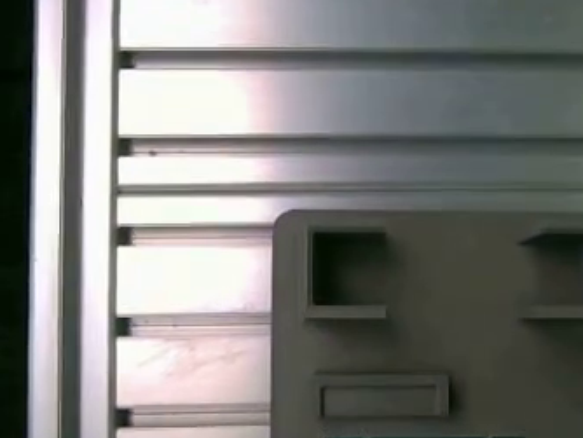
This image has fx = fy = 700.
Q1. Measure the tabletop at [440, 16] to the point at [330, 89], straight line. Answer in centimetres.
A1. 6.2 cm

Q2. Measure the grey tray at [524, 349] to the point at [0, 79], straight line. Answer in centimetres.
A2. 111.1 cm

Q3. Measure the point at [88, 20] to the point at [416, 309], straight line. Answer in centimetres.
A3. 19.8 cm

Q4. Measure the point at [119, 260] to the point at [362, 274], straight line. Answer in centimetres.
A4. 10.8 cm

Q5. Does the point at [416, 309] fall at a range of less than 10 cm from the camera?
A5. no

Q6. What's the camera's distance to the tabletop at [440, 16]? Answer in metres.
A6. 0.322 m

